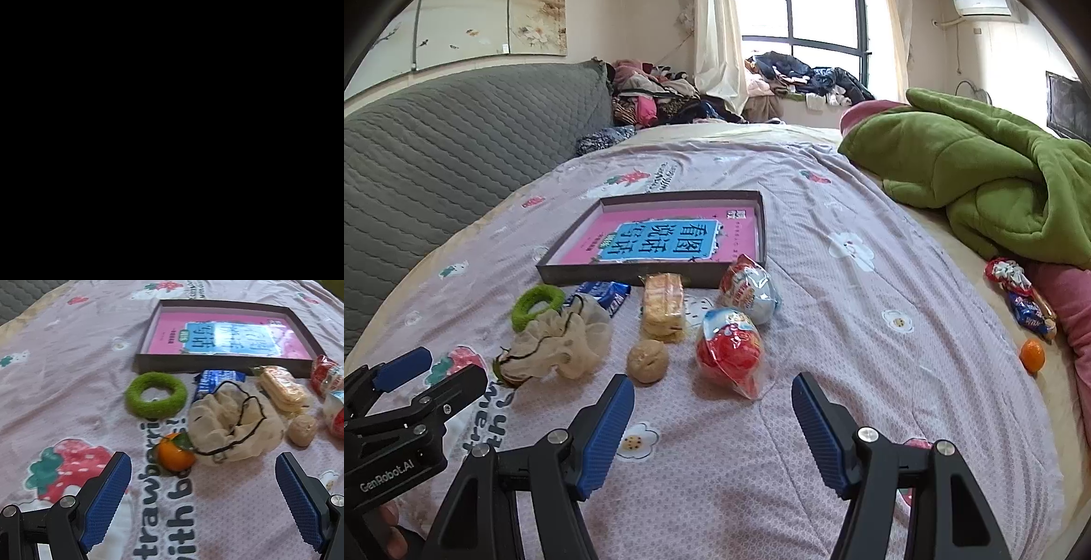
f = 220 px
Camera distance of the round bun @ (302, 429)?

19.9 cm

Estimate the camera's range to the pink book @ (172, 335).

39.0 cm

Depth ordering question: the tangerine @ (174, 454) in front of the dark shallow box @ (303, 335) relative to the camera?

Yes

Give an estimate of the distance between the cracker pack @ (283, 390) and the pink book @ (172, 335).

23.3 cm

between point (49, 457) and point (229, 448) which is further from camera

Point (49, 457)

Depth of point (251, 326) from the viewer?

40.6 cm

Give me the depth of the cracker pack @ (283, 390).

23.9 cm

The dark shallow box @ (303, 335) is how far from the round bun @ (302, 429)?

26.6 cm

